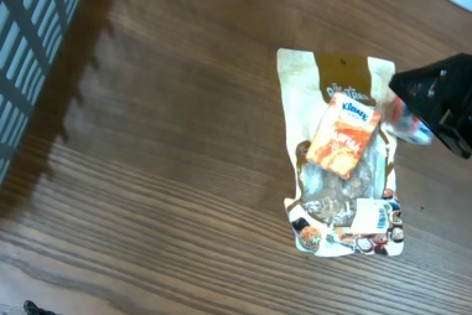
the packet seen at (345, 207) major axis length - 22.2 cm.
